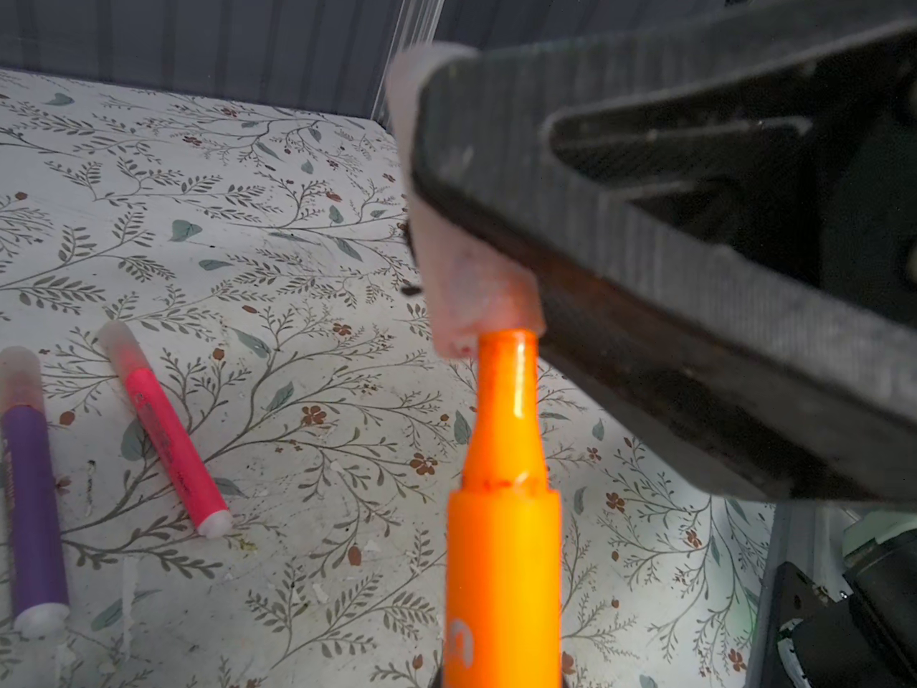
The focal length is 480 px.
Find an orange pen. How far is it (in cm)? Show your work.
Position in the image: (502, 663)
Edge pixels: (447, 586), (560, 588)
Span in pixels = √((560 − 447)² + (588 − 586)²) = 113 px
True span ≈ 1.4 cm
Depth = focal length × true span / span in pixels = 480 × 1.4 / 113 = 5.9 cm
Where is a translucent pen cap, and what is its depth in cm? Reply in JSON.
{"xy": [14, 364], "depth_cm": 22.8}
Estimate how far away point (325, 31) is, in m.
0.605
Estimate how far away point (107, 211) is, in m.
0.338
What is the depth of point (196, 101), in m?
0.493
